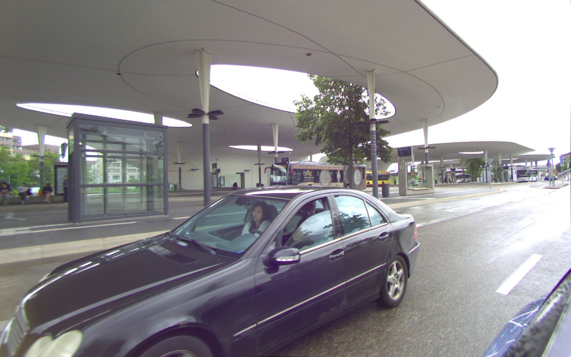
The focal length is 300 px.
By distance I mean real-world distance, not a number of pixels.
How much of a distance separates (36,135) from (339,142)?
88.6 feet

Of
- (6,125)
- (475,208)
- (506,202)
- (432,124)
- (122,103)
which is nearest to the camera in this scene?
(475,208)

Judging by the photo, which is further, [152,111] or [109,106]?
[152,111]

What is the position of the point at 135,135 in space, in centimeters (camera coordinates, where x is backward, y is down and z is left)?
(-1009, -130, 501)

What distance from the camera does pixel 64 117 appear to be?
26.4m

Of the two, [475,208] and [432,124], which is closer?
[475,208]

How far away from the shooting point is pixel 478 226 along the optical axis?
886 centimetres

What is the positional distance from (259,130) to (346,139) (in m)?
14.8

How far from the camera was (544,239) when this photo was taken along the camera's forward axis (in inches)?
279

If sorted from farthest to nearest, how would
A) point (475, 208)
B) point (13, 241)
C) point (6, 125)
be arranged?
1. point (6, 125)
2. point (475, 208)
3. point (13, 241)

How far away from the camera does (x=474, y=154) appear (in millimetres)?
77100

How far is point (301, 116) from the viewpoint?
2131cm

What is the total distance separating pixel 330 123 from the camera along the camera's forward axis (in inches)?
779

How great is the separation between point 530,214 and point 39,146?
35485 mm

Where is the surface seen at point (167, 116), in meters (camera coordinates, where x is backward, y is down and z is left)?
(-26.76, -5.13, 10.31)

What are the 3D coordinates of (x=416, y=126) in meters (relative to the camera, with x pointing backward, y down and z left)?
(-34.15, -5.40, -15.58)

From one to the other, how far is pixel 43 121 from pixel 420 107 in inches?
1317

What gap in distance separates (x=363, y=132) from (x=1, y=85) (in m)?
21.9

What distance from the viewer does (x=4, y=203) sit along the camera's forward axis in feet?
56.4

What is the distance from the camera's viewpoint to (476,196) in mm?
21287

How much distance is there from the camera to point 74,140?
29.4 feet

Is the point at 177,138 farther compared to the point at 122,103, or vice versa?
the point at 177,138

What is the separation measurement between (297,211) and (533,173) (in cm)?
8622
